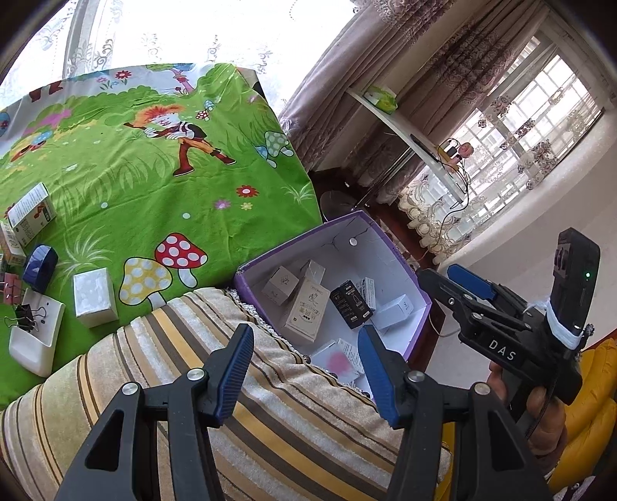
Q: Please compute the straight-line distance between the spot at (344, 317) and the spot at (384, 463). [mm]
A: 330 mm
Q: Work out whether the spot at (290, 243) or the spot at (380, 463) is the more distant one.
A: The spot at (290, 243)
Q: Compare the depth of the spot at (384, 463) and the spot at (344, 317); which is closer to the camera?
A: The spot at (384, 463)
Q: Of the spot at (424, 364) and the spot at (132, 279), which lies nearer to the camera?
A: The spot at (132, 279)
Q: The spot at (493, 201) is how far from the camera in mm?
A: 1196 mm
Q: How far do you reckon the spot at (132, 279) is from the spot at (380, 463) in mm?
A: 283 mm
